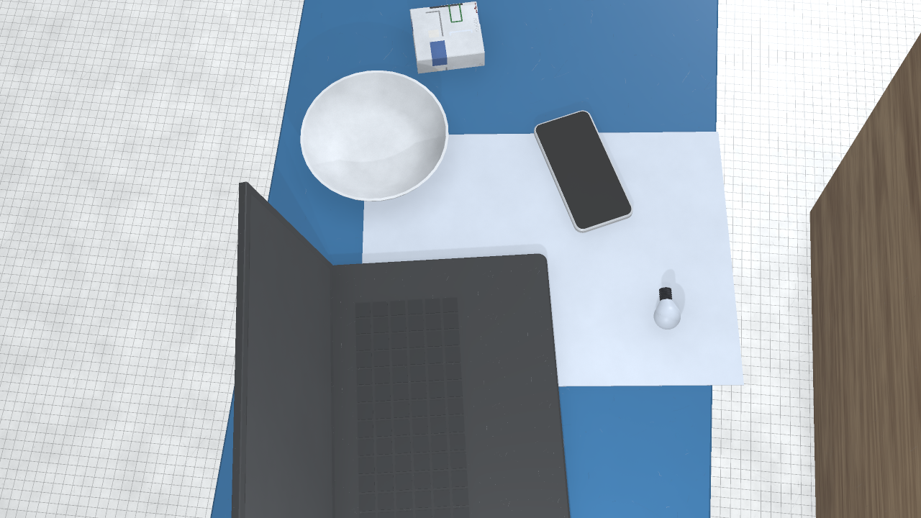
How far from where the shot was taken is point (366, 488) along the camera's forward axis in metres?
1.18

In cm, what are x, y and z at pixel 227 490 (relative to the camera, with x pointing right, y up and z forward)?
(-24.2, -24.0, 119.1)

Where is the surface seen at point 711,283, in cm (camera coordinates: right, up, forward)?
(27.7, -2.7, 126.9)

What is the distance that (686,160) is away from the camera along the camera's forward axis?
132.8 cm

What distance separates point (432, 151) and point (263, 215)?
0.916 ft

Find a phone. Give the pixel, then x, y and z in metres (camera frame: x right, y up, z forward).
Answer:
(583, 171), at (0.140, 0.100, 1.316)

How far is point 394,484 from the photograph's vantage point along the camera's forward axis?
46.34 inches

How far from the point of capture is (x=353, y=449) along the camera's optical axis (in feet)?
3.91

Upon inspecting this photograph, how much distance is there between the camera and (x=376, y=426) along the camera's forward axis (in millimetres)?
1200

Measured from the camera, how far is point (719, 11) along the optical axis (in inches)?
92.52

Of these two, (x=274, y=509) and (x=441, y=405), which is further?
(x=441, y=405)

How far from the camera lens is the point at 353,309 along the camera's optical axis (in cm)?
125.2

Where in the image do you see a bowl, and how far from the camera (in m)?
(374, 135), 1.343 m

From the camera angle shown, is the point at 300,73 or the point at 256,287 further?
the point at 300,73

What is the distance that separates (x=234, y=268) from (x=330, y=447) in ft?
3.36

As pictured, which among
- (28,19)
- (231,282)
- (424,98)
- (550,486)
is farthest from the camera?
(28,19)

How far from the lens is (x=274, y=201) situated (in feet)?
4.33

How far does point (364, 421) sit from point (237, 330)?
0.23 metres

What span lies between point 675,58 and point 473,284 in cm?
38.3
